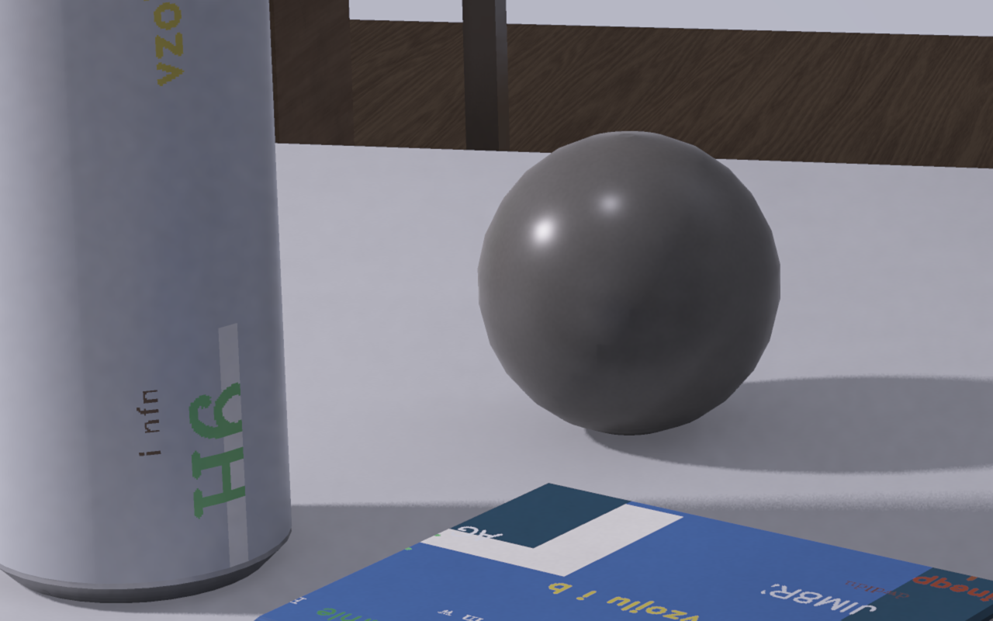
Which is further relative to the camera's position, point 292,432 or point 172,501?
point 292,432

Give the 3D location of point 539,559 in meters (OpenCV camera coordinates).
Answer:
(0.006, 0.037, 0.525)

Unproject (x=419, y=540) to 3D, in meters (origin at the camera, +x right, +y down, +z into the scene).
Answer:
(-0.013, 0.040, 0.616)

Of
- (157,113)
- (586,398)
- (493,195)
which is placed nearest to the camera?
(157,113)

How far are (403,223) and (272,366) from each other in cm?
23.4

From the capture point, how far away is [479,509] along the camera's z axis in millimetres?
631

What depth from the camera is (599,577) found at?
0.518 m

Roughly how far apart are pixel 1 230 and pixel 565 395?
123mm

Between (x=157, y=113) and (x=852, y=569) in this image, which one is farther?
(x=157, y=113)

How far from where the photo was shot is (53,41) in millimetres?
560

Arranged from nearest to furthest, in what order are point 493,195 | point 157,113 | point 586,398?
point 157,113 < point 586,398 < point 493,195

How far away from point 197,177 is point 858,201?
29.4cm

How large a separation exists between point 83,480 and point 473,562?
85 mm

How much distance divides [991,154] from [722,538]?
3841 millimetres

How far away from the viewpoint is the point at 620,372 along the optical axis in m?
0.643

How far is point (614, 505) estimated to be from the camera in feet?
1.796

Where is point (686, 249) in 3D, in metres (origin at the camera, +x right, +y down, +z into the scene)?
(0.034, -0.011, 0.640)

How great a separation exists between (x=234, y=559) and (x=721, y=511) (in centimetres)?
9.1

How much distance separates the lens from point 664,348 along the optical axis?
64.0 centimetres

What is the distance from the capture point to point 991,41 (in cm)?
495.3

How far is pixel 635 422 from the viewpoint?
2.145ft

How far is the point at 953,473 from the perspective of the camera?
64.3 cm

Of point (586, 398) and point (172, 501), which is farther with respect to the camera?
point (586, 398)
